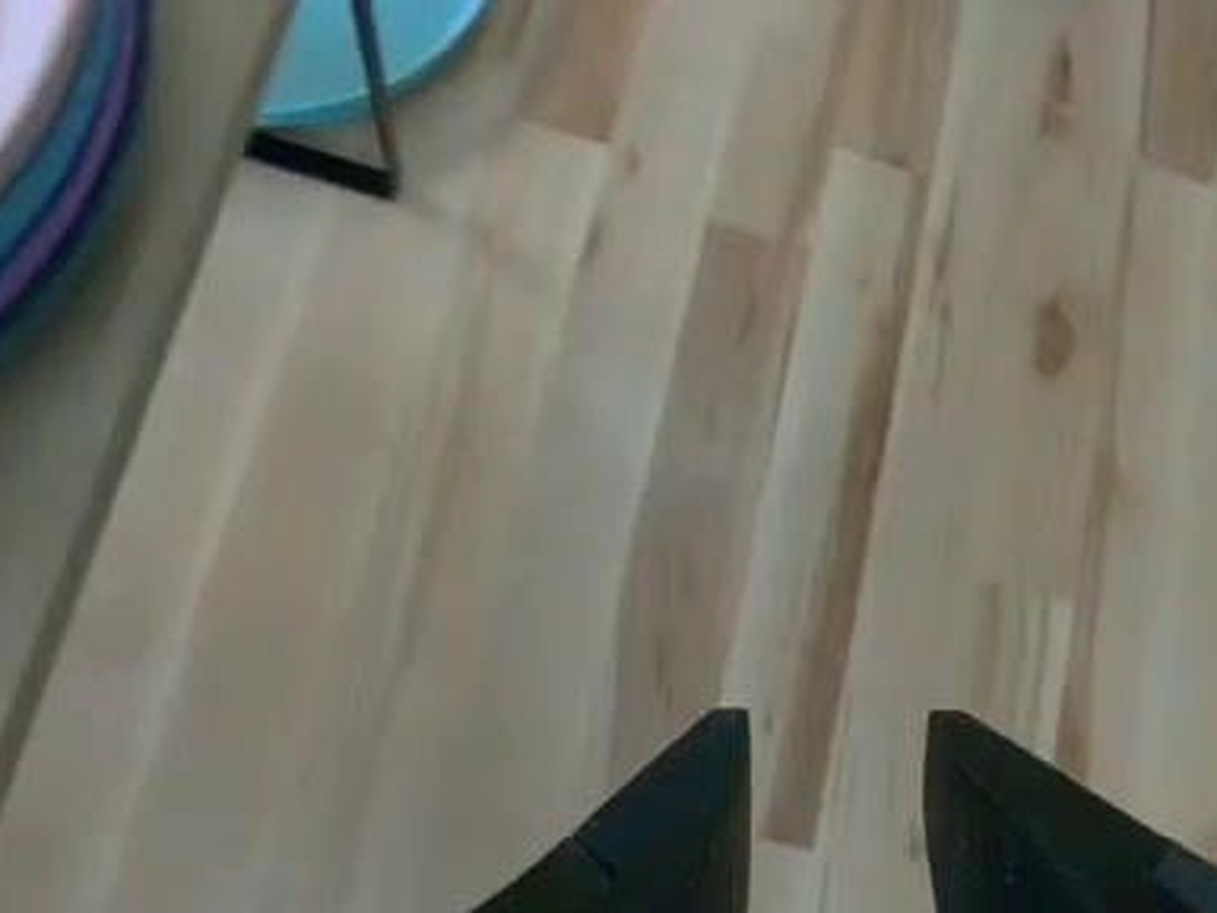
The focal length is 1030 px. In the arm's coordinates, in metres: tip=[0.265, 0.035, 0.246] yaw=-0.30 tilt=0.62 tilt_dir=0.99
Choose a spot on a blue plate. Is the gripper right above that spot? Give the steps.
Blue plate: pixel (416, 52)
Where the gripper would land: (647, 810)
Error right in the image ≈ -0.098 m
Error up in the image ≈ 0.283 m
Image right, in the arm's axes = (cos(yaw), sin(yaw)) = (cos(-0.30), sin(-0.30)) = (0.955, -0.296)
Image up, in the arm's axes = (-sin(yaw), cos(yaw)) = (0.296, 0.955)
Move = error right × image right + error up × image up = -0.098 × (0.955, -0.296) + 0.283 × (0.296, 0.955) = (-0.010, 0.299) m
New position = tip + move = (0.265, 0.035) + (-0.010, 0.299) = (0.255, 0.334) m
Length of the move = √((-0.010)² + 0.299²) = 0.299 m
Lined up (within 0.02 m)? 0.299 ≥ 0.02, so no
